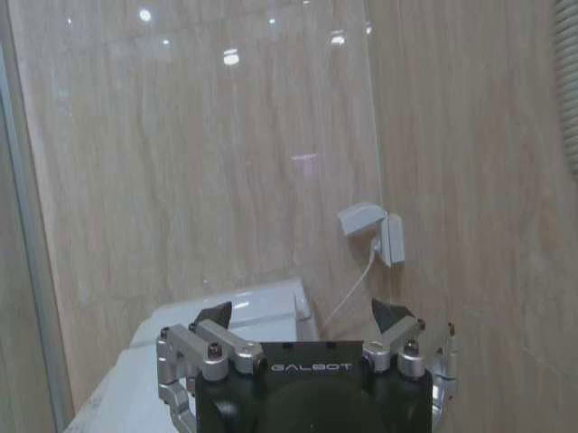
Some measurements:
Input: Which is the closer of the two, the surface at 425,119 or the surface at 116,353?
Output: surface at 425,119
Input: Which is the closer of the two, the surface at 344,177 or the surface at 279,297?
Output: surface at 279,297
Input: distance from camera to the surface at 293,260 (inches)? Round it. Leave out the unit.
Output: 37
